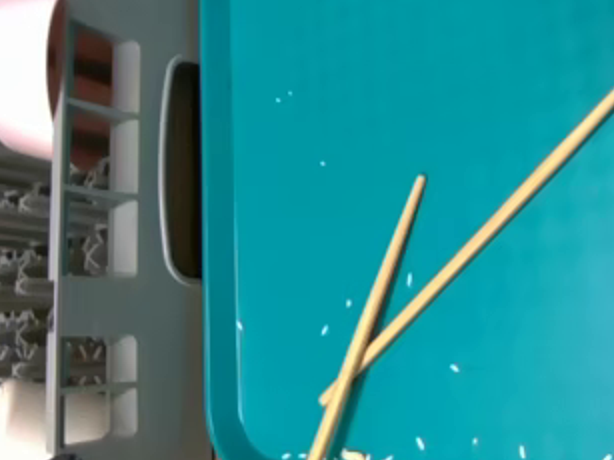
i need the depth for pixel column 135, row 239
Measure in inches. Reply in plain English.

It's roughly 16.5 inches from the lens.

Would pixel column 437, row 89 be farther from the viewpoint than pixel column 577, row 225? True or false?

true

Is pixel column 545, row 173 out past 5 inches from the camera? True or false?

true

